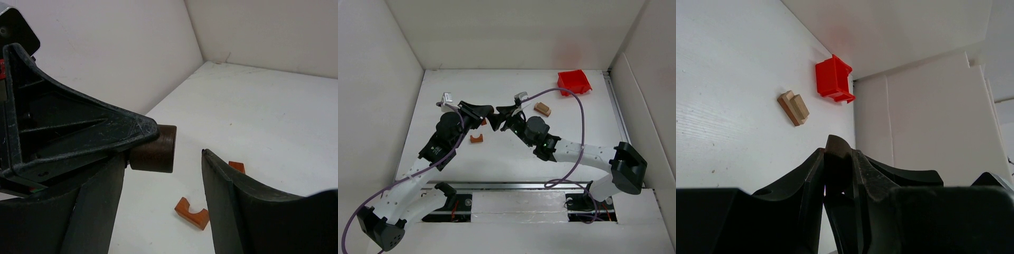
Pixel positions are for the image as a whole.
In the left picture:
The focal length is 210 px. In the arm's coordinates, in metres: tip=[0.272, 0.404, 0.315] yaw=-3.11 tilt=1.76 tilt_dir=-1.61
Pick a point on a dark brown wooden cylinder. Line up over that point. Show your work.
Dark brown wooden cylinder: at (152, 147)
Spot straight below the gripper: (162, 155)
Error right in the image ≈ 0.000 m
Error up in the image ≈ -0.008 m, after correcting for the viewing angle (in raw pixels, the point is above the landing spot)
Image right, in the arm's axes = (cos(yaw), sin(yaw)) = (cos(-3.11), sin(-3.11)) = (-1.000, -0.032)
Image up, in the arm's axes = (-sin(yaw), cos(yaw)) = (0.032, -1.000)
Move = error right × image right + error up × image up = 0.000 × (-1.000, -0.032) + (-0.008) × (0.032, -1.000) = (0.000, 0.008) m
Goal = tip + move = (0.272, 0.404) + (0.000, 0.008) = (0.272, 0.412) m
Distance to move = √(0.000² + 0.008²) = 0.008 m
Lined up already (within 0.02 m)? 0.008 < 0.02, so yes
